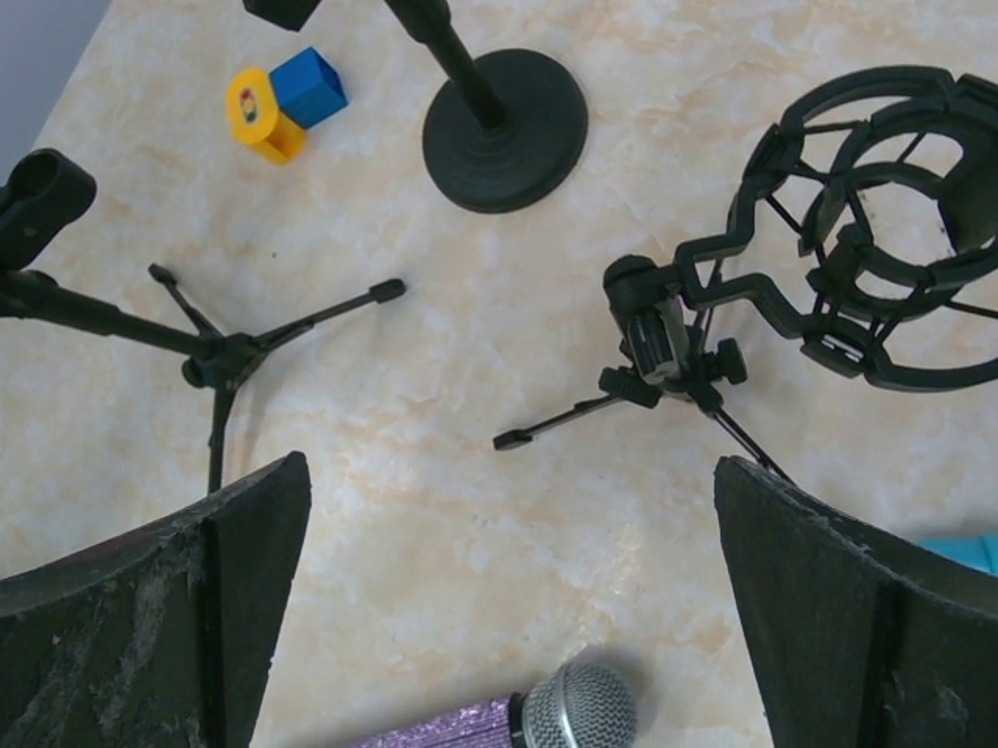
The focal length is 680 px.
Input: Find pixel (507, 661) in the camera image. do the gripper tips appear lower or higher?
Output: higher
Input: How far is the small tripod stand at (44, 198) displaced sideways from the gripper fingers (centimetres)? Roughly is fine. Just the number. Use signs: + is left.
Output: +21
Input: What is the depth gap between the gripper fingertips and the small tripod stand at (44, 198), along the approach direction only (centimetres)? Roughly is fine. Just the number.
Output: 17
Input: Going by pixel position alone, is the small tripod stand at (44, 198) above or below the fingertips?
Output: above
